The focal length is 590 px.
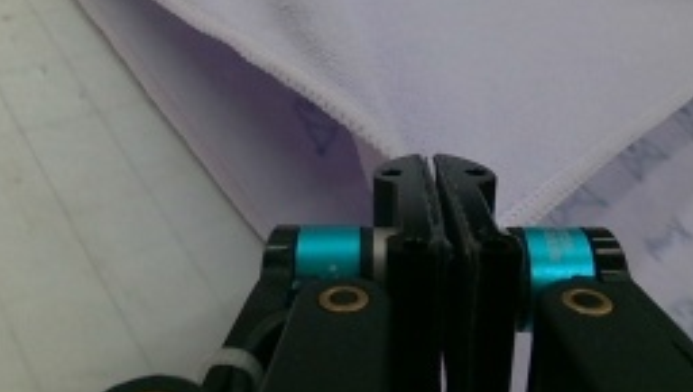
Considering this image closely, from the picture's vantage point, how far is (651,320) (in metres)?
0.067

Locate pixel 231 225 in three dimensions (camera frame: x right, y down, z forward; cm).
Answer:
(-3.0, 0.8, 15.7)

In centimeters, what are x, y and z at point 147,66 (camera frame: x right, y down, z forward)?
(-6.2, -4.1, 18.6)

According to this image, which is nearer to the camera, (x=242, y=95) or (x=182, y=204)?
(x=182, y=204)

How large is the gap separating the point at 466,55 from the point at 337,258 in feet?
0.520

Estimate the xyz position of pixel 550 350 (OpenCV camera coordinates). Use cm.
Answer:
(2.4, 1.8, 6.8)

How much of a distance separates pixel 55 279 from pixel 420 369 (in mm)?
93

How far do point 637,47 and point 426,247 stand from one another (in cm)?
23.1

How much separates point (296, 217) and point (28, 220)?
0.215 ft

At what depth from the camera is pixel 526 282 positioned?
8.1cm

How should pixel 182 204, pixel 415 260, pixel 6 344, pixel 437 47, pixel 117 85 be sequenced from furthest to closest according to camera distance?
pixel 437 47 → pixel 117 85 → pixel 182 204 → pixel 6 344 → pixel 415 260

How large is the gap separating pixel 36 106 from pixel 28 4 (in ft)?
0.154

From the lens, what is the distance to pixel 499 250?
7.8 centimetres

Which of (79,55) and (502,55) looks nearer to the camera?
(79,55)

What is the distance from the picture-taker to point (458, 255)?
0.082 meters

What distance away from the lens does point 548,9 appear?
0.869 ft

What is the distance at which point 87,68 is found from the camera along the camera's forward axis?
7.02 inches

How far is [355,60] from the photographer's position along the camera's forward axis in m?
0.181

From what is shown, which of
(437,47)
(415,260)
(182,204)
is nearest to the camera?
(415,260)

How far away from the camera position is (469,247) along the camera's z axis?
0.079 m

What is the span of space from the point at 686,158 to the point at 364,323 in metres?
0.223

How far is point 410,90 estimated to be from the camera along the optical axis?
0.642ft
